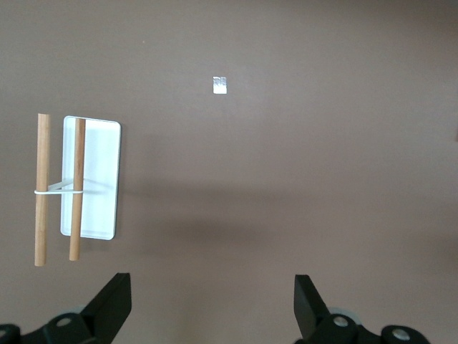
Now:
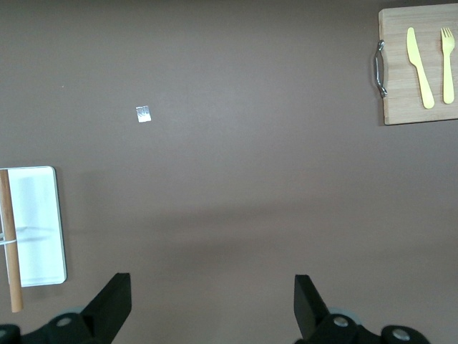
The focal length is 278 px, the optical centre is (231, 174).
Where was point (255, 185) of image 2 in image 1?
[316, 179]
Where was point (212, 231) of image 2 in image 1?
[264, 217]
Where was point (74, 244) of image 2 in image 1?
[127, 204]
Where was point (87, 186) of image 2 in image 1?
[150, 149]
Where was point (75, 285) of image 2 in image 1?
[121, 244]
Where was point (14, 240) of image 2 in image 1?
[81, 191]
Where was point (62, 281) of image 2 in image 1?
[110, 238]
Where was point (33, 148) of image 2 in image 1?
[103, 101]
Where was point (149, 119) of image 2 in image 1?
[224, 91]
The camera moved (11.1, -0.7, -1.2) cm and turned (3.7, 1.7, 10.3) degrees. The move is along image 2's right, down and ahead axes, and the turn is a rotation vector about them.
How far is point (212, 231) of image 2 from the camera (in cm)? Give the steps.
Match in image 1: (264, 217)
Lens distortion: small
Without the rotation = (264, 217) rotated by (-3.7, -1.7, -10.3) degrees = (265, 229)
Parallax in x = 265 − 212 = 53 px
Pixels from centre = 265 − 231 = 34 px
Depth = (focal length × move right − pixels from centre × move ahead) / parallax = (278 × 11.1 − 34 × (-1.2)) / 53 = (3085.8 − (-40.8)) / 53 = 3126.6 / 53 = 59.0 cm
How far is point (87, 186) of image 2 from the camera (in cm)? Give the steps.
Match in image 1: (150, 149)
Lens distortion: small
Without the rotation = (150, 149) rotated by (-3.7, -1.7, -10.3) degrees = (140, 182)
Parallax in x = 140 − 87 = 53 px
Pixels from centre = 140 − 231 = -91 px
Depth = (focal length × move right − pixels from centre × move ahead) / parallax = (278 × 11.1 − (-91) × (-1.2)) / 53 = (3085.8 − 109.2) / 53 = 2976.6 / 53 = 56.2 cm
